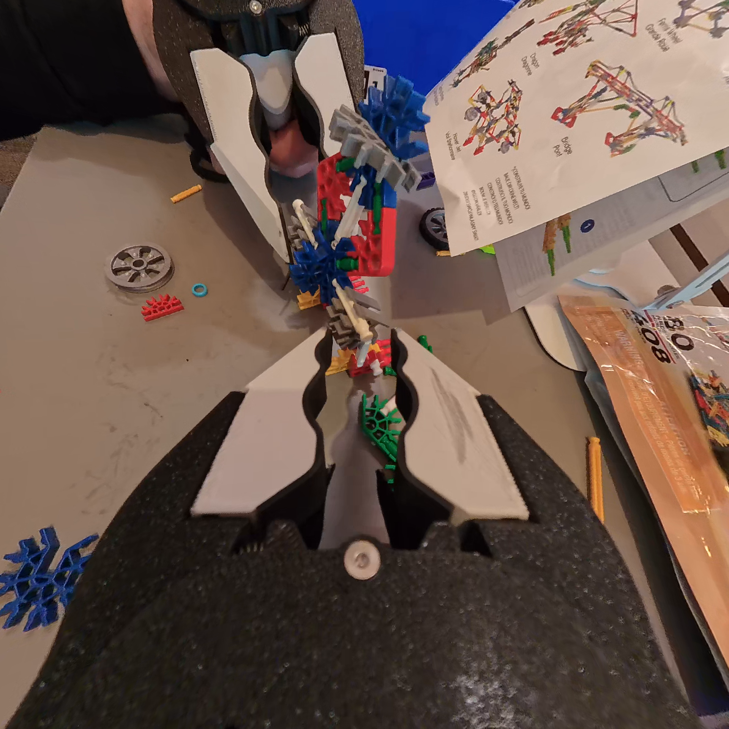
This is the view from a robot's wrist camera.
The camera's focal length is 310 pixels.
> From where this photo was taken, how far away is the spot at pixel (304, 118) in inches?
7.1
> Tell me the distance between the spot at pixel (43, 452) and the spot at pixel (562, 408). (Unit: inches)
12.1
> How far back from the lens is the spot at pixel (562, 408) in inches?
8.4
